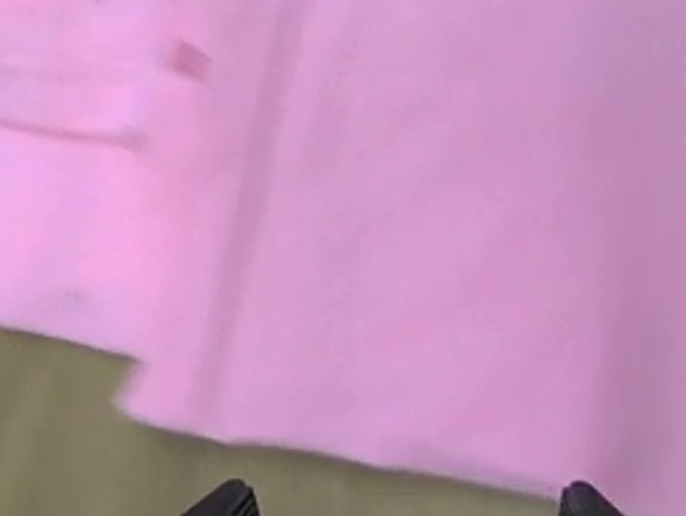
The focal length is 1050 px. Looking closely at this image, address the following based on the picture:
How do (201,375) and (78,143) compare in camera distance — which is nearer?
(201,375)

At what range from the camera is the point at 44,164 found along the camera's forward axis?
0.380 metres

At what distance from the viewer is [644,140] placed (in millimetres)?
284

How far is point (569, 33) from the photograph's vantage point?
30.0 centimetres

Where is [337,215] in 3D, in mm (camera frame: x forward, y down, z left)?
(323, -12, 1)

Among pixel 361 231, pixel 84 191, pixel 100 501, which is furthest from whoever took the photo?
pixel 84 191

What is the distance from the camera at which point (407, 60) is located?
322 mm

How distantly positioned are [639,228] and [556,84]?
0.049 meters

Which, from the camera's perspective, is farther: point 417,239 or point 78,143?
point 78,143

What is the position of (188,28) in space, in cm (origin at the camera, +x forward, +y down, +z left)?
(36.2, -7.5, 5.0)

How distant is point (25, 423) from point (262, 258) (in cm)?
10.5

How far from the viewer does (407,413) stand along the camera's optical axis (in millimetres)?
300

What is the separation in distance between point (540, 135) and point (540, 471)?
9.5cm

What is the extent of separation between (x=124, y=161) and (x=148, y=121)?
0.016 meters

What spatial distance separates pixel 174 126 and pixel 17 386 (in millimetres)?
104

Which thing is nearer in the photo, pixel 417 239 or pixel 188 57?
pixel 417 239

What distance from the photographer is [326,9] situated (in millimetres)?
339

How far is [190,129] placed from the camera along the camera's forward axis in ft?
1.162

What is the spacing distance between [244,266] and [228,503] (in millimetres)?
204

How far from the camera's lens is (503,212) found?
0.981 ft

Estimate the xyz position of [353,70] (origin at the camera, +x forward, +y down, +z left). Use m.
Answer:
(0.330, -0.057, -0.004)

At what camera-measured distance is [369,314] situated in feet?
1.024

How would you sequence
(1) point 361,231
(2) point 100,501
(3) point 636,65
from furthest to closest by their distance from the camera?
(2) point 100,501 → (1) point 361,231 → (3) point 636,65
